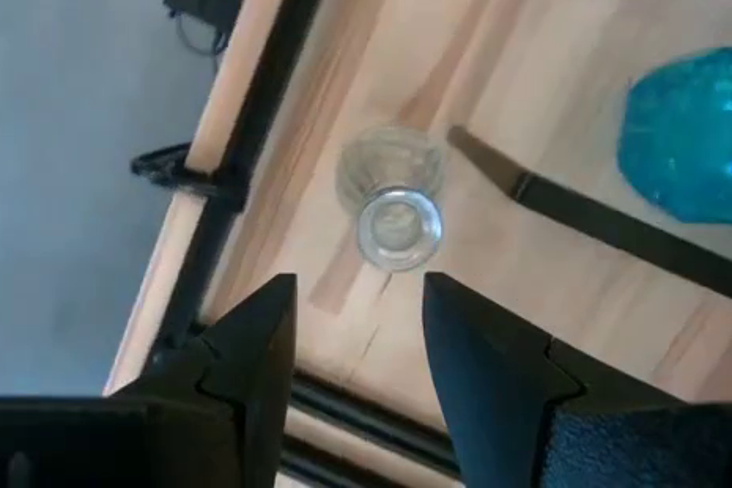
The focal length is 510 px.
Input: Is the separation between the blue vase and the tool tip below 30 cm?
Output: Yes
